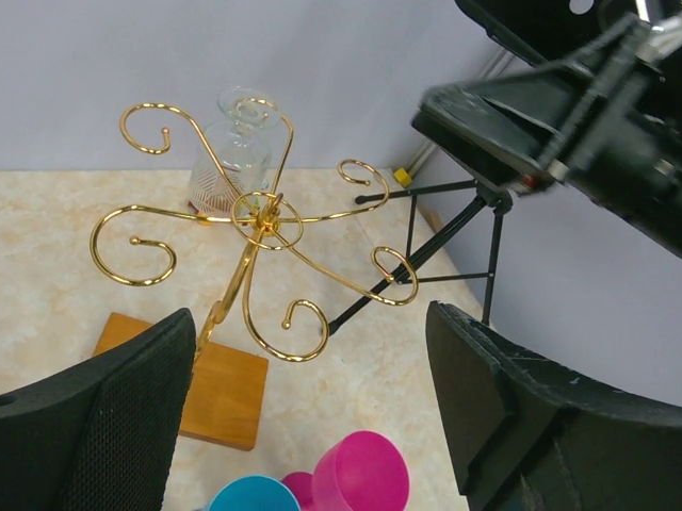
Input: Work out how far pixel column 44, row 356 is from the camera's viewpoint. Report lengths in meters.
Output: 0.508 meters
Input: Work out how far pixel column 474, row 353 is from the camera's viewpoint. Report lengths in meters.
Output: 0.107 meters
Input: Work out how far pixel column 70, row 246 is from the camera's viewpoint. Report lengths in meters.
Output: 0.601 meters
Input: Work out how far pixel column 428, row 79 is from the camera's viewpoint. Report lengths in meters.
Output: 0.900 meters
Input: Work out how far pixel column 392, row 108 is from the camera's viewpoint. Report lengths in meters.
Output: 0.919 meters
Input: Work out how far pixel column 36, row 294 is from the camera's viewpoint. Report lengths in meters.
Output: 0.543 meters
